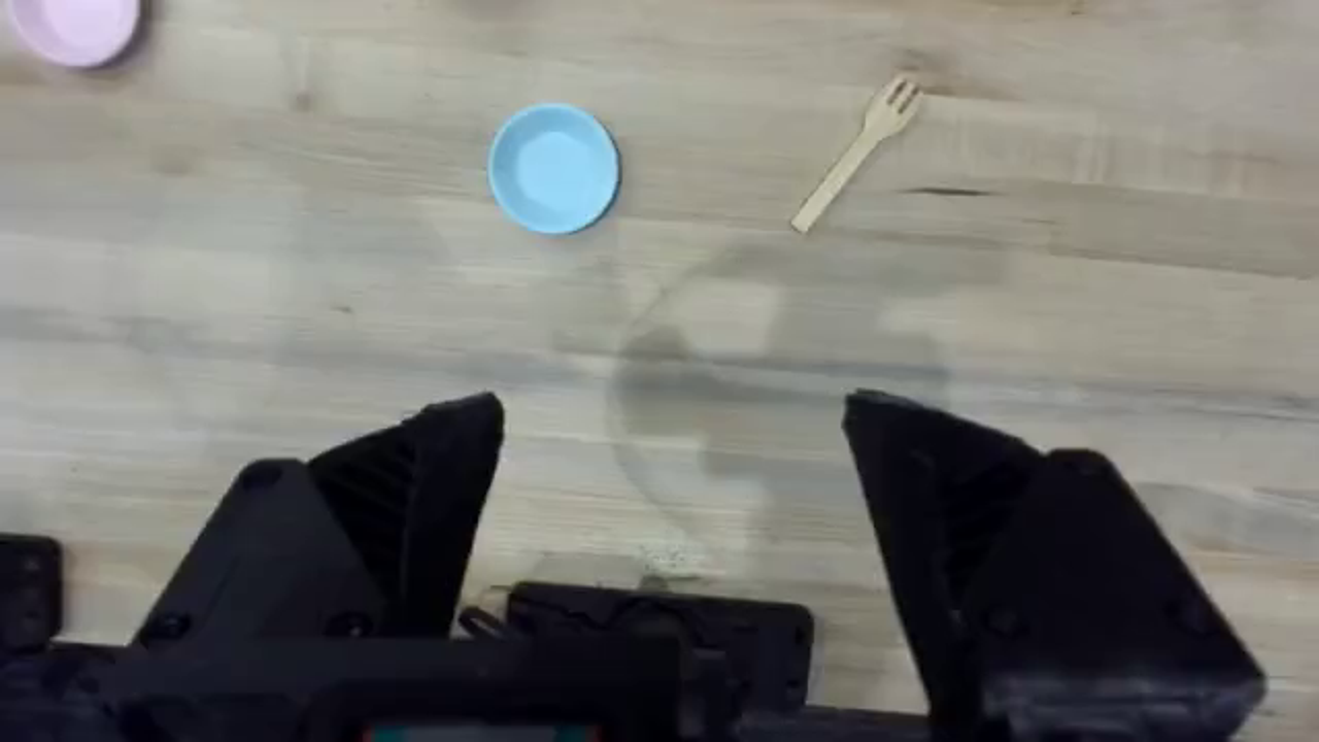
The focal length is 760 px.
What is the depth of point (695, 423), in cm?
48.7
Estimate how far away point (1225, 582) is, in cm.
49.6
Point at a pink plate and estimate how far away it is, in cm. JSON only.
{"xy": [75, 31], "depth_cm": 45.6}
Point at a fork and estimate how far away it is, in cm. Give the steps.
Location: (891, 110)
Edges: (801, 206), (916, 84)
Size in pixels = sqrt((916 - 801)**2 + (206 - 84)**2) = 168 px
Physical size ~ 10.1 cm
Distance from the camera = focal length * physical size / size in pixels = 760 * 10.1 / 168 = 45.7 cm
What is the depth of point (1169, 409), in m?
0.485
